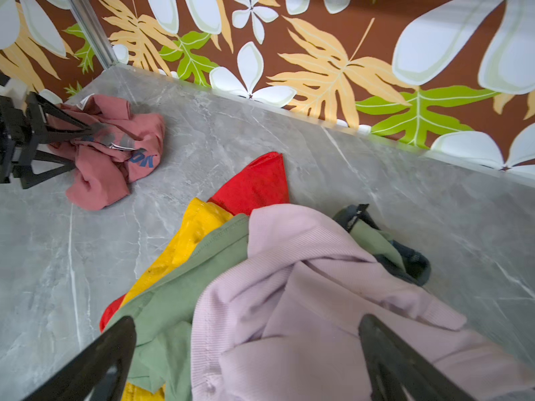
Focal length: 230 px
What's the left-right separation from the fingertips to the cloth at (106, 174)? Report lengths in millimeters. left by 234 millimeters
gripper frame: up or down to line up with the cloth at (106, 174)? down
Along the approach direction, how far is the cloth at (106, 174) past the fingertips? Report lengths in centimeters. 30.3 centimeters
